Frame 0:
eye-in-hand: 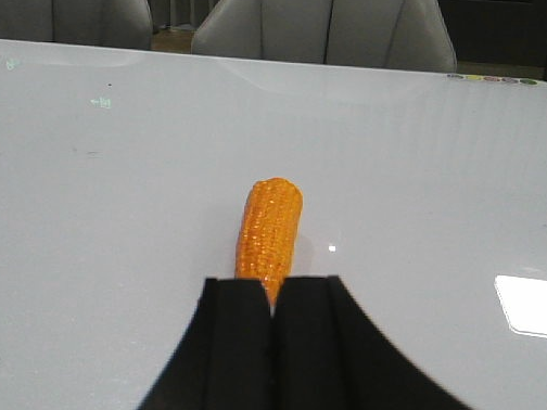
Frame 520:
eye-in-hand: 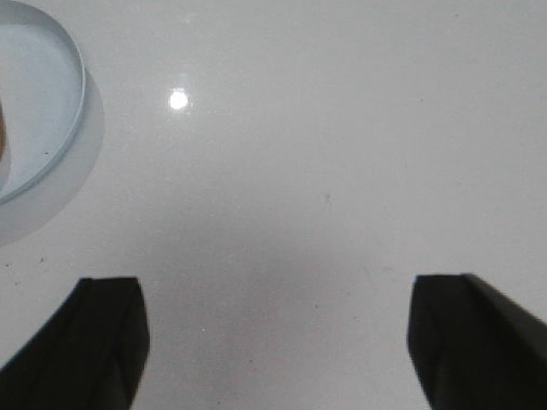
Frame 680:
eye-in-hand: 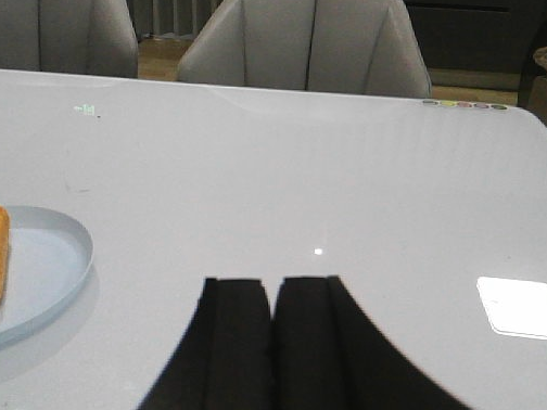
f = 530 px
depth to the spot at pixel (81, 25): 1.15 meters
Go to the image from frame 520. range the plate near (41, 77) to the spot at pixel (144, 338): 0.37 meters
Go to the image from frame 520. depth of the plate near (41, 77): 0.41 meters
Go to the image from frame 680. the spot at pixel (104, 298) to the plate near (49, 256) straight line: 0.08 meters
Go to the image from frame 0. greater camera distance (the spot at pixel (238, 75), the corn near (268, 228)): the spot at pixel (238, 75)
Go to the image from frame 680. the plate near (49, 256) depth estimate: 0.49 meters
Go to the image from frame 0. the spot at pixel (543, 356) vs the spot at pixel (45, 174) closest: the spot at pixel (543, 356)
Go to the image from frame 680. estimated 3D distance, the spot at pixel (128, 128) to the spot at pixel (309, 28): 0.49 meters
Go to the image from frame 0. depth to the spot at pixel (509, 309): 0.39 meters
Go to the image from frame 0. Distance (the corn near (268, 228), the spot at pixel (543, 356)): 0.19 meters
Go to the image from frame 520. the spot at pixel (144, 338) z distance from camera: 0.11 meters
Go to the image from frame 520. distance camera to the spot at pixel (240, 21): 0.43 meters
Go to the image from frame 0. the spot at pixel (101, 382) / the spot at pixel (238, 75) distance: 0.57 meters
